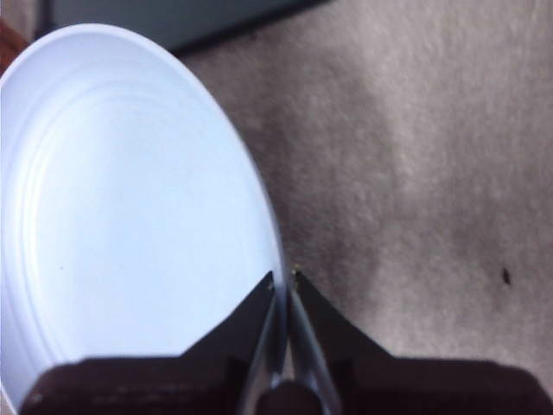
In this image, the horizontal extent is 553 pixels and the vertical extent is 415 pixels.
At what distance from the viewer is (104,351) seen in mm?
197

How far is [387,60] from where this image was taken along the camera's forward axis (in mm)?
174

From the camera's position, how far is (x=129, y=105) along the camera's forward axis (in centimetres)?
16.7

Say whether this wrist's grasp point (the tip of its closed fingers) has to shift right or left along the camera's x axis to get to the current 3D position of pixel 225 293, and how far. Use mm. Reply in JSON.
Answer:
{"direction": "left", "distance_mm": 24}

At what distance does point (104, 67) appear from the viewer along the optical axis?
0.534 feet

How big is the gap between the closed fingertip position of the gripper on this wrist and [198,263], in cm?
5.5

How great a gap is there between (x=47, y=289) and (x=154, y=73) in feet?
0.442

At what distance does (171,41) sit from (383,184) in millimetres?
159

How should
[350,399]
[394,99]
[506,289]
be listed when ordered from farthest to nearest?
[394,99] > [506,289] > [350,399]

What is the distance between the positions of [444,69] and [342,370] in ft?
0.459

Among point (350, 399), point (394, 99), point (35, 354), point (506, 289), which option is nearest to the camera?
point (350, 399)

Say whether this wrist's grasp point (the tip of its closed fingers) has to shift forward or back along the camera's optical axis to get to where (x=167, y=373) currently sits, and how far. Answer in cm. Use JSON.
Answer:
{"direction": "back", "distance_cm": 6.8}

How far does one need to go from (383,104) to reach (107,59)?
118mm

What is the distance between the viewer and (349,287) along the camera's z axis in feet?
0.572

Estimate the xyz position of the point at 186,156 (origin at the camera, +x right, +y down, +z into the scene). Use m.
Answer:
(-0.039, -0.020, 0.158)

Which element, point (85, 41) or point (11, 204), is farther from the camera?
point (11, 204)

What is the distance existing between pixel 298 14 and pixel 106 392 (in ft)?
0.638

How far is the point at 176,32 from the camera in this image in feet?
0.776

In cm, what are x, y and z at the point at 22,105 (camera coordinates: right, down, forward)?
(-12.2, -4.7, 18.3)

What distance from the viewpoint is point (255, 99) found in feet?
0.689

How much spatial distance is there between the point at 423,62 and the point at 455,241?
0.076 m

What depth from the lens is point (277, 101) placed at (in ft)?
0.665

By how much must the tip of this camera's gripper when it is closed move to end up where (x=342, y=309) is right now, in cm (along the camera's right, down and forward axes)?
(2.6, 1.7, 5.2)

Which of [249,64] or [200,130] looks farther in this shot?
[249,64]

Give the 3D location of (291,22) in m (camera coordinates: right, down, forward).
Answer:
(0.004, -0.095, 0.202)

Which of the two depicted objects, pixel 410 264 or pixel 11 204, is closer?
pixel 410 264

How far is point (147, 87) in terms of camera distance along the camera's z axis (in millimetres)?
158
